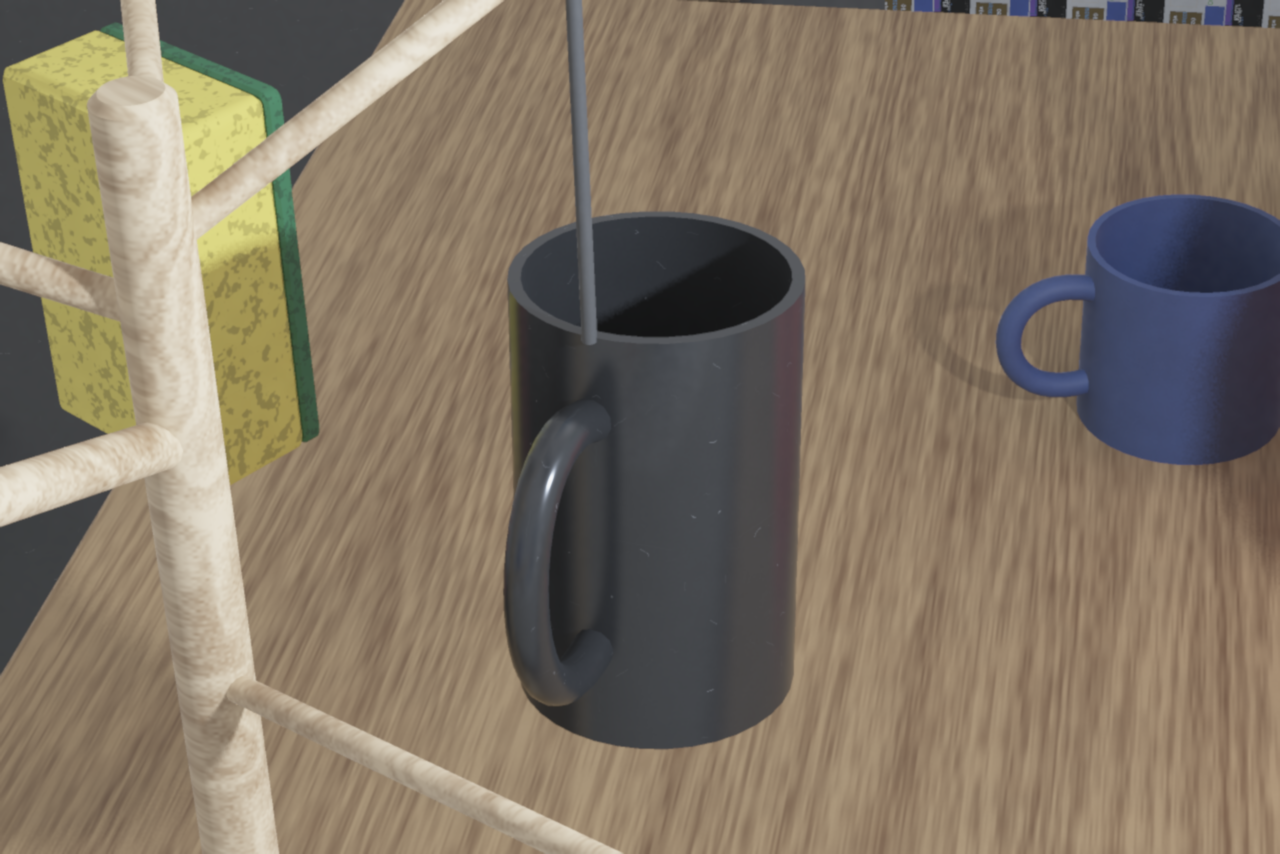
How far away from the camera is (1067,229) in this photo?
1.227 m

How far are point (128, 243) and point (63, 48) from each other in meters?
0.259

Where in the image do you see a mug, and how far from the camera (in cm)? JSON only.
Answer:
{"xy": [655, 478], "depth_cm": 61.2}

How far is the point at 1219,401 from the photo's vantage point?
1.052 metres

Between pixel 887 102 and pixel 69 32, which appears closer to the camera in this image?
pixel 887 102

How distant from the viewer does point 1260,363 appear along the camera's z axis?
1051 mm

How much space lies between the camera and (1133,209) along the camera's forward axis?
3.573ft

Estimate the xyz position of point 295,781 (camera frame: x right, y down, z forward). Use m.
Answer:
(-0.116, 0.119, 0.925)

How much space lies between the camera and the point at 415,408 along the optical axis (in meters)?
1.119

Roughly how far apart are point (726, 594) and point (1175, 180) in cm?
68.7

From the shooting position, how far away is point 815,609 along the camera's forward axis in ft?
3.271

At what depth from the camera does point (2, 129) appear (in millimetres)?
3454

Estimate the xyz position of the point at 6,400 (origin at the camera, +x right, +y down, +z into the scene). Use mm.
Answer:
(-671, -28, 2915)

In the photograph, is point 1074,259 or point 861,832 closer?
point 861,832

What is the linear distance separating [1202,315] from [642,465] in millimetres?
473

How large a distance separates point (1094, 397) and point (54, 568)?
1.749 m

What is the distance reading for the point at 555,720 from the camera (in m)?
0.656

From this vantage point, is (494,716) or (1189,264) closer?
(494,716)
